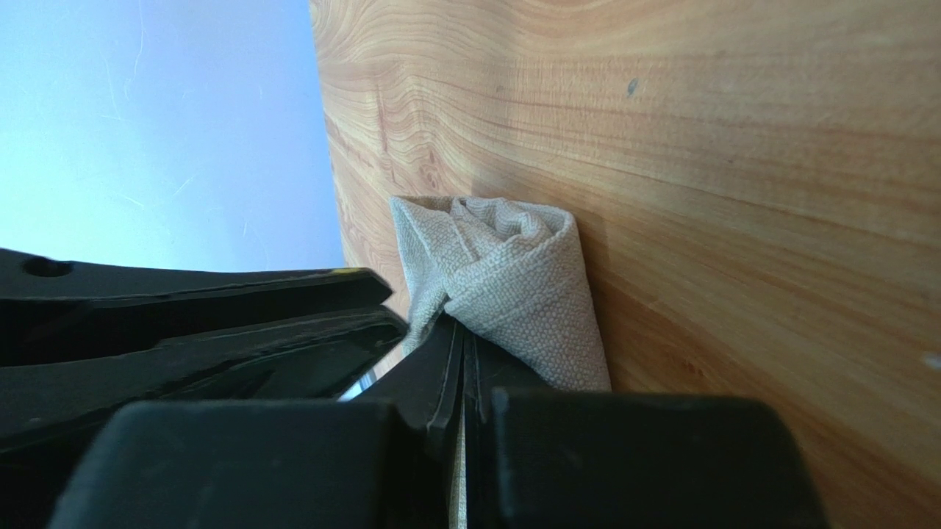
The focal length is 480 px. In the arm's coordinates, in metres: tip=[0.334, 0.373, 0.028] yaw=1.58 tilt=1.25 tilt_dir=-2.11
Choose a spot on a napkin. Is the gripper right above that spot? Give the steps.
Napkin: pixel (520, 276)
Where the gripper would land: (502, 309)
Error right in the image: about 0.045 m
Error up in the image: about 0.032 m
Image right, in the arm's axes = (cos(yaw), sin(yaw)) = (cos(1.58), sin(1.58)) = (-0.009, 1.000)
Image up, in the arm's axes = (-sin(yaw), cos(yaw)) = (-1.000, -0.009)
Move = error right * image right + error up * image up = 0.045 * (-0.009, 1.000) + 0.032 * (-1.000, -0.009) = (-0.032, 0.045) m
Goal = tip + move = (0.334, 0.373) + (-0.032, 0.045) = (0.302, 0.418) m
Length of the move = sqrt((-0.032)^2 + 0.045^2) = 0.055 m
Lined up (within 0.02 m)? 0.055 >= 0.02, so no
